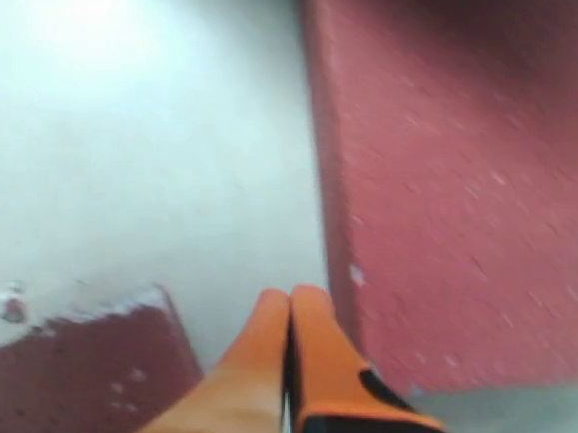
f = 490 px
Q1. How far is the surface at (277, 389) from me, looking through this camera? I need it in mm. A rough figure will do.
A1. 76mm

Q2. Which would the camera see as farther away: the surface at (252, 131) or the surface at (352, 175)?
A2. The surface at (252, 131)

Q3. Now find how far the surface at (234, 151) is from the surface at (352, 175). I need it in mm. A rough figure will do.
A3. 68mm

Q4. Measure the straight-line distance from the surface at (277, 389) to the surface at (444, 354). I need it in mm. A rough figure will do.
A4. 120mm

